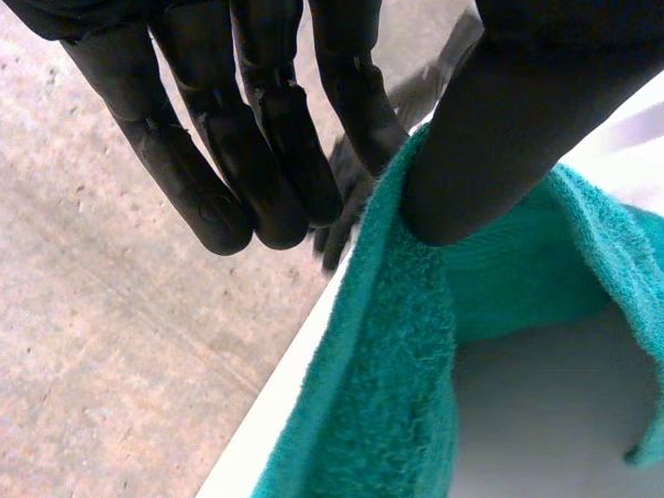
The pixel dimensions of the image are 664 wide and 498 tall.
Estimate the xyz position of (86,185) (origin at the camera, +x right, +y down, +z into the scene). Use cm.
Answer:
(-36.8, -9.6, 64.0)

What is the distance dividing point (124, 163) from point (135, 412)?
38.2cm

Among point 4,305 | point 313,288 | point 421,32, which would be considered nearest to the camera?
point 4,305

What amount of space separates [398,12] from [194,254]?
743mm

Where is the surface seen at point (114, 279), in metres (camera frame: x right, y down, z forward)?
(-0.324, 0.046, 0.637)

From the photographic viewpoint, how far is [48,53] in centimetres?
64.8

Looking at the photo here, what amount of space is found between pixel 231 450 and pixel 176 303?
0.242 meters

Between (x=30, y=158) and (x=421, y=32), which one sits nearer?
(x=30, y=158)

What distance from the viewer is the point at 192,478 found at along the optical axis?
0.642 metres

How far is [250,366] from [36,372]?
30.6 centimetres

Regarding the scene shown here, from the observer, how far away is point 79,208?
2.065 feet

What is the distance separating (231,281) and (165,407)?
0.222 m

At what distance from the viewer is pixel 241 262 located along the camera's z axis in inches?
29.95

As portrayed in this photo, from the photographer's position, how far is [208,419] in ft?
2.208

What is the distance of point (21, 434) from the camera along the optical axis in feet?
1.766

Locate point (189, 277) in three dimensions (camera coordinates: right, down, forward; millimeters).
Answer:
(-233, 47, 703)

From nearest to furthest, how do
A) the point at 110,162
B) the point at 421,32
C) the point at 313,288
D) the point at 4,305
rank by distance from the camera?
the point at 4,305
the point at 110,162
the point at 313,288
the point at 421,32

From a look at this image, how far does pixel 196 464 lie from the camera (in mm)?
650

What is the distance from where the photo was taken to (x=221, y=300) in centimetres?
72.6

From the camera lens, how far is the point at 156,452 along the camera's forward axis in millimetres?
622

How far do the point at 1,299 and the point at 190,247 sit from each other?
0.263m

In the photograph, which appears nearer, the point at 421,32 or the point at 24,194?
the point at 24,194
